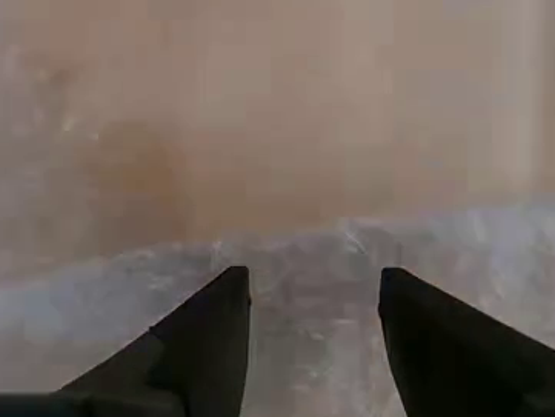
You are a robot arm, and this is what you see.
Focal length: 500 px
camera depth of the spot at (123, 294) - 4.3 inches
distance camera to the spot at (391, 48) - 4.6 inches
the spot at (243, 362) or the spot at (111, 363) farther away - The spot at (243, 362)
lens-to-spot at (29, 231) distance - 4.1 inches
